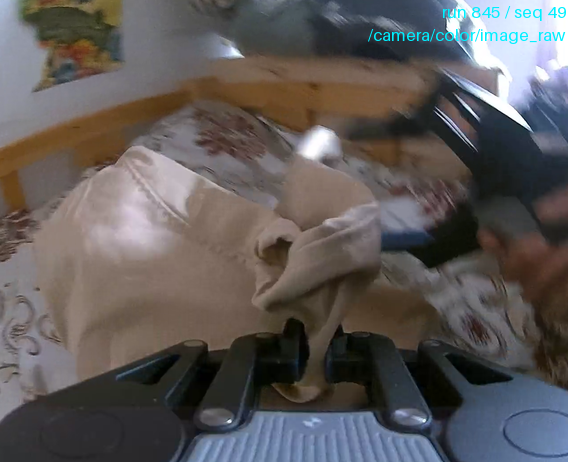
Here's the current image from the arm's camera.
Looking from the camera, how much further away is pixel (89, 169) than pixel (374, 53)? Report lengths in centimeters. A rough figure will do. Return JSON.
{"value_cm": 14}
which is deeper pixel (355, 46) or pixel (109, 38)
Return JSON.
{"value": "pixel (109, 38)"}
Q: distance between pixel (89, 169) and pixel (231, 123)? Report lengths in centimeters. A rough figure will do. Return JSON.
{"value_cm": 34}
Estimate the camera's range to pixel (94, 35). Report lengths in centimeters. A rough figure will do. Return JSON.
{"value_cm": 59}
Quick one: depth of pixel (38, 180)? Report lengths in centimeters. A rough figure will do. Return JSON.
{"value_cm": 56}
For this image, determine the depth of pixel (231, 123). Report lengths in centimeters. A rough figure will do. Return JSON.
{"value_cm": 68}
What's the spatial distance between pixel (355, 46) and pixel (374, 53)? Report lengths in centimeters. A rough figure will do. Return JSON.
{"value_cm": 3}
